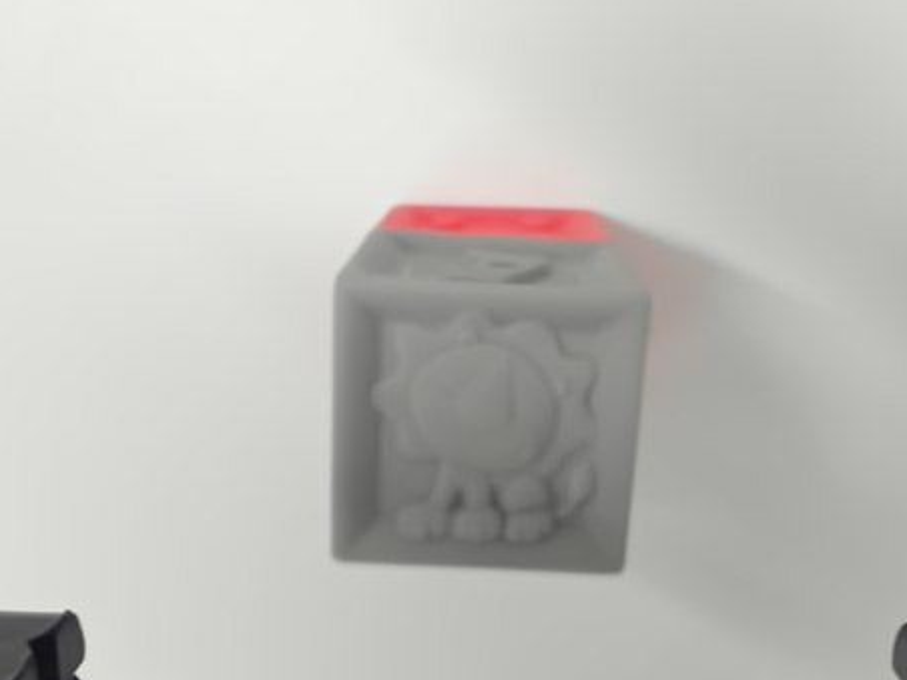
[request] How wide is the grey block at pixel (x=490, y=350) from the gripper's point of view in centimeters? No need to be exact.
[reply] The real width of the grey block at pixel (x=490, y=350) is roughly 5 cm.
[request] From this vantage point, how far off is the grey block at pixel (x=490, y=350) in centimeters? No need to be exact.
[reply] The camera is separated from the grey block at pixel (x=490, y=350) by 18 cm.
